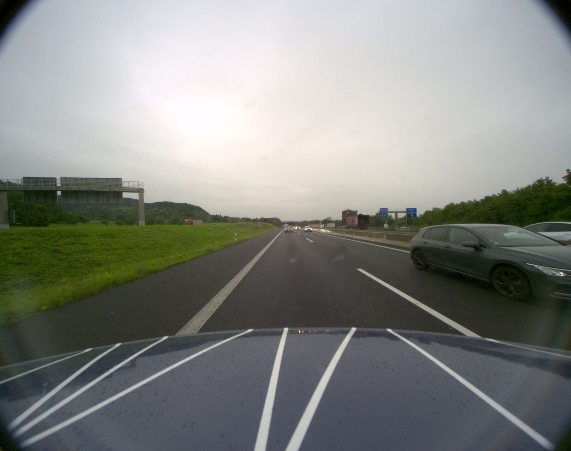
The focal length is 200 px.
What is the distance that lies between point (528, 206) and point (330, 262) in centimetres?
6583

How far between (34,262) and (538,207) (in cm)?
7177

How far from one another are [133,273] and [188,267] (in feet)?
6.45

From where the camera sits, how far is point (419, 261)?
21.0ft

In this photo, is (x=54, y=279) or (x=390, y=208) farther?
(x=390, y=208)

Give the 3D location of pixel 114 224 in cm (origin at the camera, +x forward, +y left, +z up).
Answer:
(1890, 1619, 33)

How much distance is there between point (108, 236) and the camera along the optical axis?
45.2 ft

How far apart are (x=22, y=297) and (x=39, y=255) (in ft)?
14.9

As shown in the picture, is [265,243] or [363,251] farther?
[265,243]

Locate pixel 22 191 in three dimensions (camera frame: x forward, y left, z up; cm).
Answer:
(3075, 4049, 552)

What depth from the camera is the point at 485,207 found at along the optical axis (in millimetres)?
56485

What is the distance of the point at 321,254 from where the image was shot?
37.6 ft

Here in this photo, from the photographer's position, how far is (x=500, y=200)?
171ft

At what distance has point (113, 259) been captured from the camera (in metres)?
10.3

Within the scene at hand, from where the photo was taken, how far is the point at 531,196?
46.4 meters

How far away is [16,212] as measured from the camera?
1224 inches

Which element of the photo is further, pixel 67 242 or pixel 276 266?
pixel 67 242

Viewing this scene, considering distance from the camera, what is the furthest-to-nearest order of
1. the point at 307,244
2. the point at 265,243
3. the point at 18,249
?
the point at 265,243 → the point at 307,244 → the point at 18,249

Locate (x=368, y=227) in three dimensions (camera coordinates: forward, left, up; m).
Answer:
(42.61, -17.41, 0.12)

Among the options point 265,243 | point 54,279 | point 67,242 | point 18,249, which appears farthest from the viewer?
point 265,243

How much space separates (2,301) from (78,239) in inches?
318

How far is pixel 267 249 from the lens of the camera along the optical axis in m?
14.3

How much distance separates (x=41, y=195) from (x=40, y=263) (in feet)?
125
